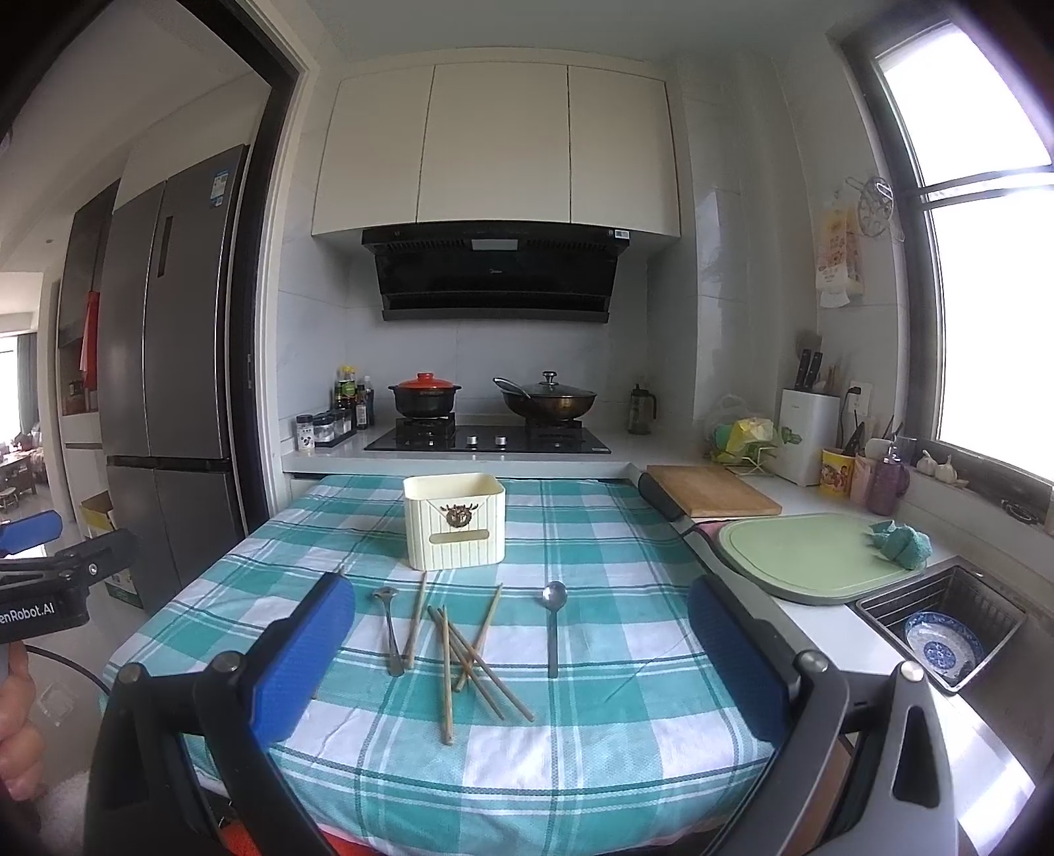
green board position in the image: <810, 557>
small metal spoon (x, y): <389, 625>
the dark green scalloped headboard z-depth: not in view
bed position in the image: bed not found
width of the red-lidded pot: 8.1 inches
depth of the wok: 49.2 inches
